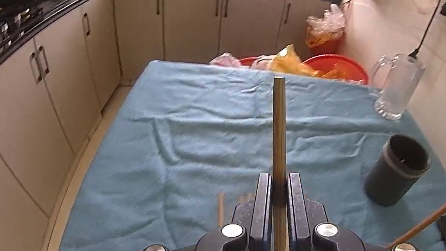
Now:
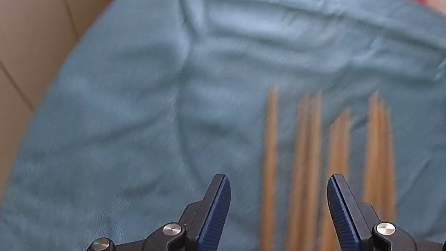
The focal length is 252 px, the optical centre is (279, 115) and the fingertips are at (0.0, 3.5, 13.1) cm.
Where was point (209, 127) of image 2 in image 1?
[185, 222]
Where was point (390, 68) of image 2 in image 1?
[308, 161]
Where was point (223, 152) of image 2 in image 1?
[194, 235]
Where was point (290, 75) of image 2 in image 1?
[233, 182]
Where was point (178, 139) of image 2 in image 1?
[168, 230]
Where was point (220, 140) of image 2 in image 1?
[192, 228]
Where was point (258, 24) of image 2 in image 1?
[209, 146]
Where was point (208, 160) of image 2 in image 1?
[187, 241]
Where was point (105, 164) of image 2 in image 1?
[126, 247]
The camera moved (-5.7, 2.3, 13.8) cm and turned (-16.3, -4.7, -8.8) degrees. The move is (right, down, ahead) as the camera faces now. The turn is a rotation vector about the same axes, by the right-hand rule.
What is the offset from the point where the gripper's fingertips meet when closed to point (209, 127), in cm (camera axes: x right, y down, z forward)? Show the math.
Match in image 1: (185, 222)
Lens distortion: too large to triangulate
Estimated depth ≈ 19.6 cm
Right of the camera ≈ -5.6 cm
Down from the camera ≈ 0.9 cm
From the fingertips = (right, down, depth) - fingertips = (-5.6, 0.9, 19.6) - (0.0, 3.5, 13.1) = (-5.6, -2.6, 6.5) cm
Between the fingers? no
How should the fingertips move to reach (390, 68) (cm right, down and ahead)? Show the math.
Match in image 1: (308, 161)
Lens distortion: too large to triangulate
Estimated depth ≈ 29.7 cm
Right of the camera ≈ 14.2 cm
Down from the camera ≈ -6.1 cm
From the fingertips = (right, down, depth) - fingertips = (14.2, -6.1, 29.7) - (0.0, 3.5, 13.1) = (14.2, -9.6, 16.6) cm
Between the fingers? no
